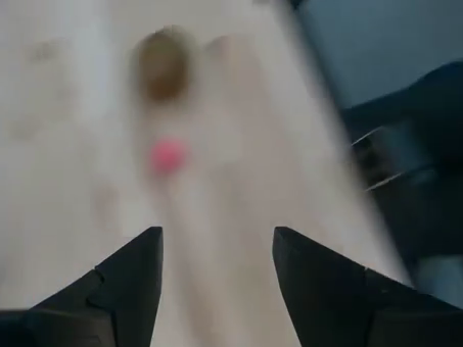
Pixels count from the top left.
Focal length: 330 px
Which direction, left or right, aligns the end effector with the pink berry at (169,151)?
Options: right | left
left
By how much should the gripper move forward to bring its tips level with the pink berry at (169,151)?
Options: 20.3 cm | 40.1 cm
20.3 cm
